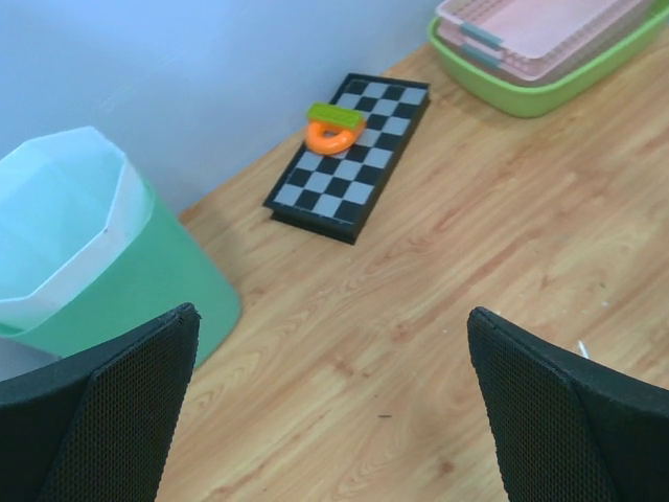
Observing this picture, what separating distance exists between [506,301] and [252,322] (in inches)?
13.80

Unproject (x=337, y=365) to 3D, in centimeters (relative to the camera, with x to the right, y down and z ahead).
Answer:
(0.3, 15.0, 59.1)

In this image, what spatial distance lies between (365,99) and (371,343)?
1.401ft

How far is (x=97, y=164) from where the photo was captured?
1.760ft

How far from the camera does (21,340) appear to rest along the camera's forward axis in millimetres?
414

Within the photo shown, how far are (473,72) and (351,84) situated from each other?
8.48 inches

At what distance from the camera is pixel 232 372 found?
0.621 meters

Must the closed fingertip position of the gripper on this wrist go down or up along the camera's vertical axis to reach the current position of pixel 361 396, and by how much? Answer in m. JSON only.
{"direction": "down", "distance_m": 0.162}

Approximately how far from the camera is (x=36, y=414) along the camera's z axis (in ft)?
0.222

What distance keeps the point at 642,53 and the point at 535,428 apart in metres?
0.866

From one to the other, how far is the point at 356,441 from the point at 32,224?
0.475m

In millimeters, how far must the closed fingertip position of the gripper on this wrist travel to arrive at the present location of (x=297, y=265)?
541

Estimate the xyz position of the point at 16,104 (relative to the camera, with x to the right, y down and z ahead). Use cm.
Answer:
(-39.9, -18.4, 56.0)

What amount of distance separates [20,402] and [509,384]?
102mm

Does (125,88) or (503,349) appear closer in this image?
(503,349)

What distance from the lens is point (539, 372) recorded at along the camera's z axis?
0.314 feet

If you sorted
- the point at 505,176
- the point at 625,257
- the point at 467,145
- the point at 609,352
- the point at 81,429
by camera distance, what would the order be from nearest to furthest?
the point at 81,429 → the point at 609,352 → the point at 625,257 → the point at 505,176 → the point at 467,145

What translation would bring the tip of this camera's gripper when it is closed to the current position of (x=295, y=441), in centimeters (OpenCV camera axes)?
(-4.7, 21.6, 40.4)

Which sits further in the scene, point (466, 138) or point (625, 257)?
point (466, 138)

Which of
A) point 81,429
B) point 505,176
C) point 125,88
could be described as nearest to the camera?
point 81,429

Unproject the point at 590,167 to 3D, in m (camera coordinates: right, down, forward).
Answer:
(0.370, -0.120, 0.650)

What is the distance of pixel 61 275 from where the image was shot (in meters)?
0.391

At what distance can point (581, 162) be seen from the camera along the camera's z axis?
659 millimetres

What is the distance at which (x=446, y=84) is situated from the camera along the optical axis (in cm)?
80.8

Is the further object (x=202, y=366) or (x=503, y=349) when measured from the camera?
(x=202, y=366)

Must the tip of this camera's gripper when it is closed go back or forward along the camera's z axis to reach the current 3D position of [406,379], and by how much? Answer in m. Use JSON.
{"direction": "forward", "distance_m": 0.412}

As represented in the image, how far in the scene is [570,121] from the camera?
2.299 ft
